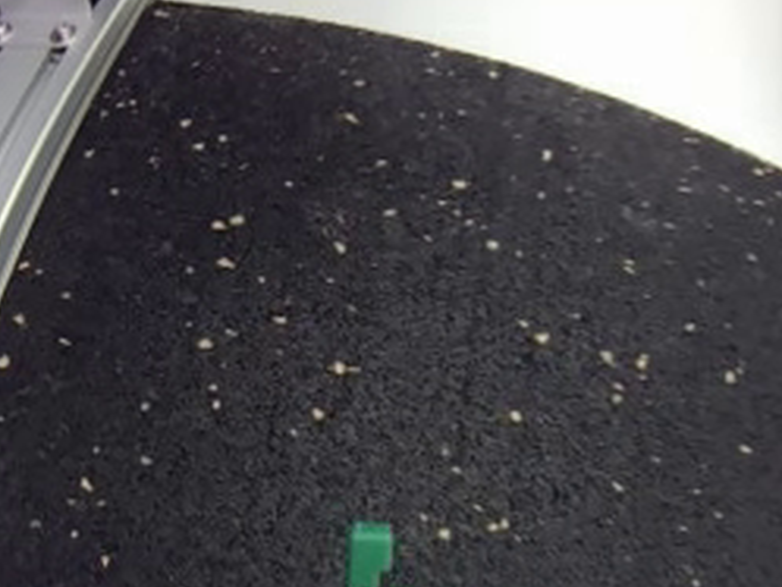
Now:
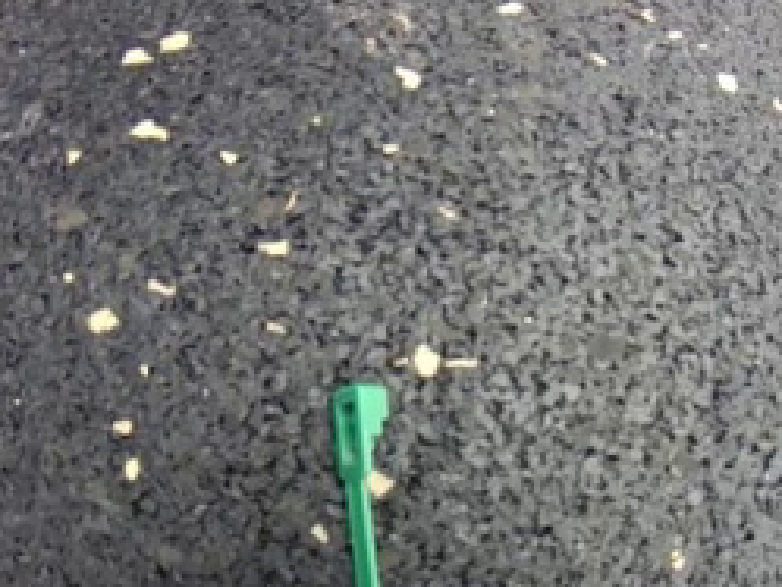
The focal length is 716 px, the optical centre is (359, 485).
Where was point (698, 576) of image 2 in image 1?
[456, 459]
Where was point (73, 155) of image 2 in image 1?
[189, 269]
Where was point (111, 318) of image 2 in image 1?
[209, 343]
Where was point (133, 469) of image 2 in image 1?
[217, 404]
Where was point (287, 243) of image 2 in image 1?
[285, 318]
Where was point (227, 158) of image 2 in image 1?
[263, 281]
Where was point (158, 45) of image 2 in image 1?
[228, 220]
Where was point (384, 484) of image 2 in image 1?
[321, 415]
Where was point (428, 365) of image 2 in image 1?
[341, 369]
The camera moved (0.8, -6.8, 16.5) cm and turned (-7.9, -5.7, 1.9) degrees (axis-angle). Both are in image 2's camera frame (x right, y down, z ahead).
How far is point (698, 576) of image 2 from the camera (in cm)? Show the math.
Same point in image 1: (456, 459)
Lens distortion: too large to triangulate
Depth by eye ≈ 11.5 cm
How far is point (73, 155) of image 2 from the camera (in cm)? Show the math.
Same point in image 1: (189, 269)
Lens distortion: too large to triangulate
Depth by eye ≈ 12.1 cm
